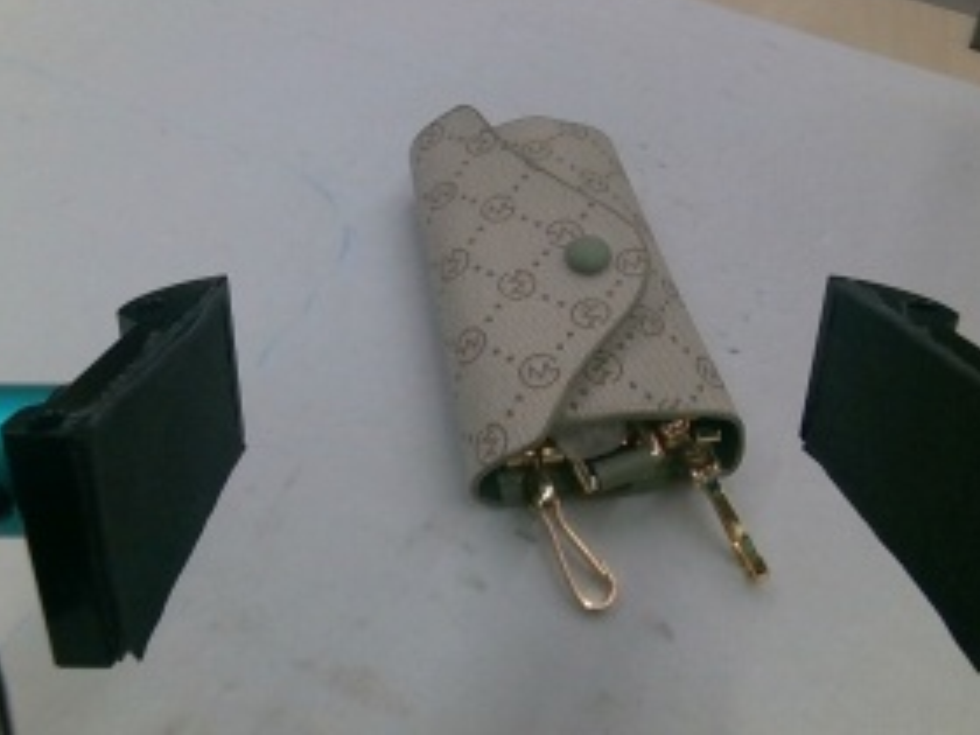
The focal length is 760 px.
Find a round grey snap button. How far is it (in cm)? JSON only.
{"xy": [586, 253], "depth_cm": 17.0}
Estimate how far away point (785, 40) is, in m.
0.322
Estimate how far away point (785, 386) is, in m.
0.198
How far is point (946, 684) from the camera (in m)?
0.150
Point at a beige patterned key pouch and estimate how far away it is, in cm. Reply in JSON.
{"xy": [596, 414], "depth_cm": 15.4}
